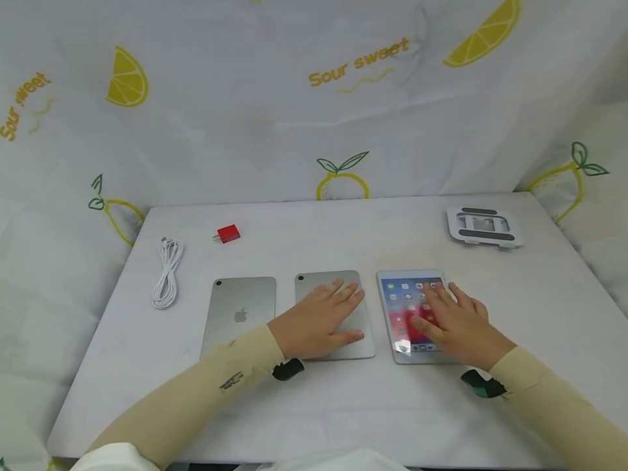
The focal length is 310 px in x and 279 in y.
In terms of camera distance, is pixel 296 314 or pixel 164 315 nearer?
pixel 296 314

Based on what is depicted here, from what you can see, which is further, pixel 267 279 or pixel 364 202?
pixel 364 202

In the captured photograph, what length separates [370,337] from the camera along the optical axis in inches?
22.29

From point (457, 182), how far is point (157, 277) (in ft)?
2.447

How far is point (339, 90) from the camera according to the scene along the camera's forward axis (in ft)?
1.789

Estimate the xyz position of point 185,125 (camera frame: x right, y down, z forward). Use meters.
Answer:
(-0.266, -0.252, 0.611)

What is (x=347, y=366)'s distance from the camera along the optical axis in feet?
1.732

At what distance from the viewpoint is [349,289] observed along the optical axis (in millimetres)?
518

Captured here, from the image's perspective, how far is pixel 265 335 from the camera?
0.424m

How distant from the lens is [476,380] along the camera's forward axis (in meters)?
0.463

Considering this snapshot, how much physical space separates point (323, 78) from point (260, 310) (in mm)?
486

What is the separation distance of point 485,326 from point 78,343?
0.705 meters

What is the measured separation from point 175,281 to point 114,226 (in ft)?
0.706

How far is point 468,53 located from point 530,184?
0.394 meters

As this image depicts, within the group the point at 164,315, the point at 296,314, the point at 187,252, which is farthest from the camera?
the point at 187,252

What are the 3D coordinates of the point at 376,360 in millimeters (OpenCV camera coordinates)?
(105, 239, 535)

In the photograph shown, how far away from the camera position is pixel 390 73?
545 millimetres

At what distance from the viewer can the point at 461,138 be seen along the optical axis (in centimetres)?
67.7

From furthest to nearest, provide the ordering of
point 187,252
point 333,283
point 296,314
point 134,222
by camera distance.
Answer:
point 134,222 > point 187,252 > point 333,283 > point 296,314

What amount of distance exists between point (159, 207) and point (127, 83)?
351mm

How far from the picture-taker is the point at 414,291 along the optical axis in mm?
629

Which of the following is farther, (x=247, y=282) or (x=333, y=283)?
(x=247, y=282)

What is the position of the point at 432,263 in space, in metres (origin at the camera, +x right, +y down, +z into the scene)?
(0.244, 0.066, 0.660)
